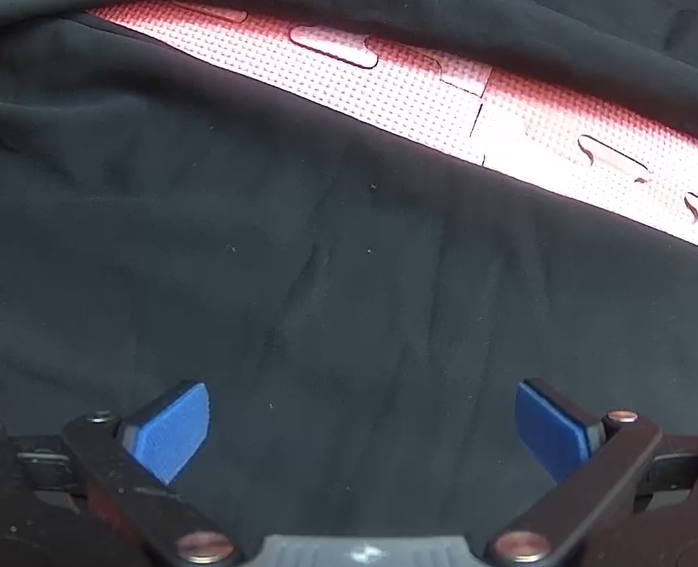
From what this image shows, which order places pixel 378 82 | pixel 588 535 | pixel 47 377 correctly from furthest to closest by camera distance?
pixel 378 82
pixel 47 377
pixel 588 535

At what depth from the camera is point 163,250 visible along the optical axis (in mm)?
235

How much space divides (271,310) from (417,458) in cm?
9.0

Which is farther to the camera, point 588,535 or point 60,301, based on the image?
point 60,301

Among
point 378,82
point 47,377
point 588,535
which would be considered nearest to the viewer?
point 588,535

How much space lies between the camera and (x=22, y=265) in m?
0.227

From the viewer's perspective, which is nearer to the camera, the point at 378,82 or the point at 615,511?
the point at 615,511

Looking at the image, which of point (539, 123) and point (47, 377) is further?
point (539, 123)

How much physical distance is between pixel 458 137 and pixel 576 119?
2.77 inches

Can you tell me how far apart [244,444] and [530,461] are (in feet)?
0.419

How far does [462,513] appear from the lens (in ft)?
0.743

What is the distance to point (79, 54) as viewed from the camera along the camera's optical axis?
24.3 cm

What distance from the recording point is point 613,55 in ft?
0.833

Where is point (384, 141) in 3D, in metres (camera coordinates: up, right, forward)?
(0.065, 0.016, 0.246)

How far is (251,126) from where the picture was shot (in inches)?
9.61

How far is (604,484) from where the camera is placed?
0.239 feet

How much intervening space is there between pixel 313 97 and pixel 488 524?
0.220 m

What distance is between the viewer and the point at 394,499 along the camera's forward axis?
0.741ft

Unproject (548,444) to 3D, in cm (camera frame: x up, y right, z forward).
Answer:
(-3.6, 4.4, 11.3)

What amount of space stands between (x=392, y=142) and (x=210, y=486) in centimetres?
17.5

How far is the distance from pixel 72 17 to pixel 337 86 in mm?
155

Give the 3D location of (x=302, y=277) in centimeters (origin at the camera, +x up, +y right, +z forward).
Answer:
(0.3, -2.0, 23.8)

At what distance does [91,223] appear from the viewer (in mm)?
233
